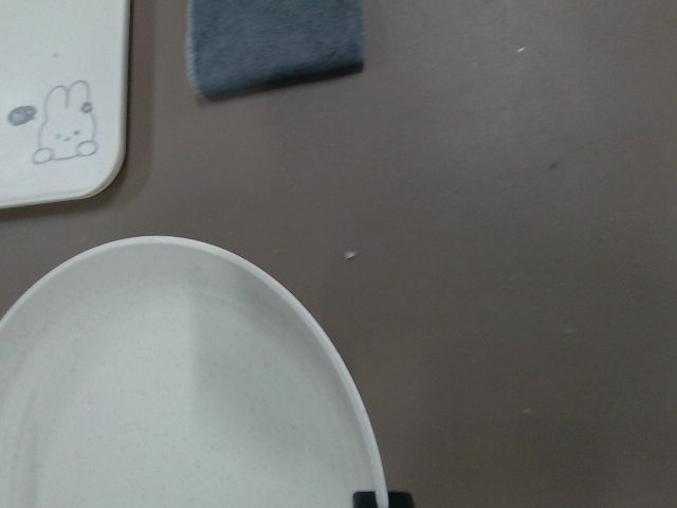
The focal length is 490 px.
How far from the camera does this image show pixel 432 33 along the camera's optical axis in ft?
1.01

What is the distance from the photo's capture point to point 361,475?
179mm

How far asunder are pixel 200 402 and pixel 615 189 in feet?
0.78

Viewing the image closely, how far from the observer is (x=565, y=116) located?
0.28 metres

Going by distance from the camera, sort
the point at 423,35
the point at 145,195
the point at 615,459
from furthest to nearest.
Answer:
the point at 145,195, the point at 423,35, the point at 615,459

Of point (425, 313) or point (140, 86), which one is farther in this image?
point (140, 86)

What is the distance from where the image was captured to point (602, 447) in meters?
0.25

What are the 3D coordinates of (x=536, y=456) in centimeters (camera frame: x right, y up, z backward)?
(10.3, -10.7, -25.7)

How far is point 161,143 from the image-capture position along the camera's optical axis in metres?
0.35

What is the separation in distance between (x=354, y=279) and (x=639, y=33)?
21.5 centimetres

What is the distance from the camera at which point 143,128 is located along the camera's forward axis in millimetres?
355

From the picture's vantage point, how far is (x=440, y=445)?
0.886 ft

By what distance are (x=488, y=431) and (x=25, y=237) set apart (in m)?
0.35

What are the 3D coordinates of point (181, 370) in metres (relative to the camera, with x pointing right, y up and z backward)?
(-0.064, -0.048, -0.198)

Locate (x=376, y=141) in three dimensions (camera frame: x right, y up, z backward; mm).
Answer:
(23, 70, -307)

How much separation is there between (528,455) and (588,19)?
249mm

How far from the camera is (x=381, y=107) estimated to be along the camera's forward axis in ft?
1.02

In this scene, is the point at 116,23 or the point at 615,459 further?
the point at 116,23

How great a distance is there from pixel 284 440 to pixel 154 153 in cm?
24.3

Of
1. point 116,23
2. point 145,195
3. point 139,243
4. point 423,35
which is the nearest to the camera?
point 139,243

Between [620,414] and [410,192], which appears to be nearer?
[620,414]

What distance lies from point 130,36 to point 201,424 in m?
0.31

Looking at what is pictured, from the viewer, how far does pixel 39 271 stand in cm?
35.9
